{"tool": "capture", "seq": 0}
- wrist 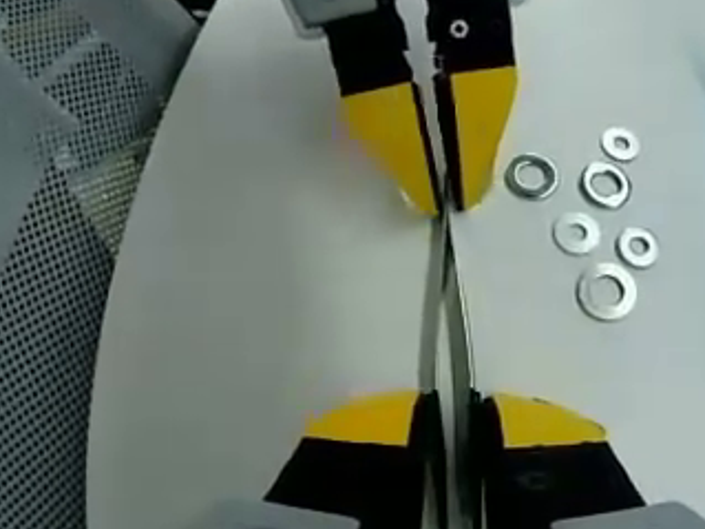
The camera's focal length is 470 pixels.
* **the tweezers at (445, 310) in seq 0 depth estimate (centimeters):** 14.1
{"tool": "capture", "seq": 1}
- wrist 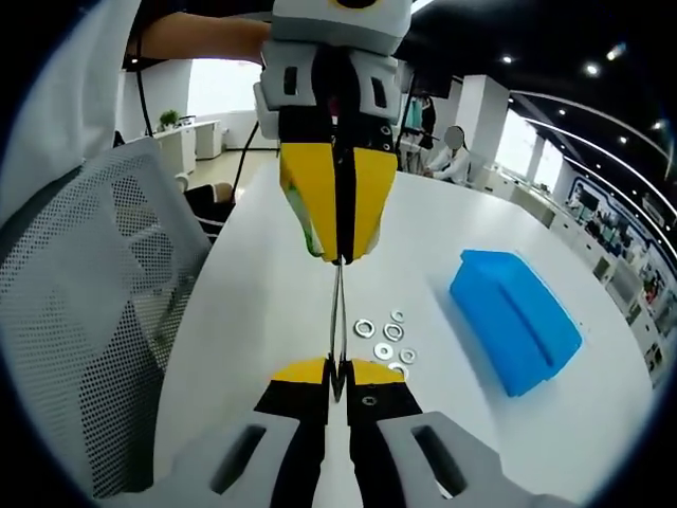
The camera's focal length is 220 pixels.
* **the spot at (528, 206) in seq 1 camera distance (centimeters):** 221.3
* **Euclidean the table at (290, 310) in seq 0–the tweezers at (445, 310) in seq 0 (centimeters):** 4.9
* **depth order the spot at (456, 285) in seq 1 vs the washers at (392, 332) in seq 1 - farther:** spot at (456, 285) in seq 1
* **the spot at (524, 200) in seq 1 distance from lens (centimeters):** 219.2
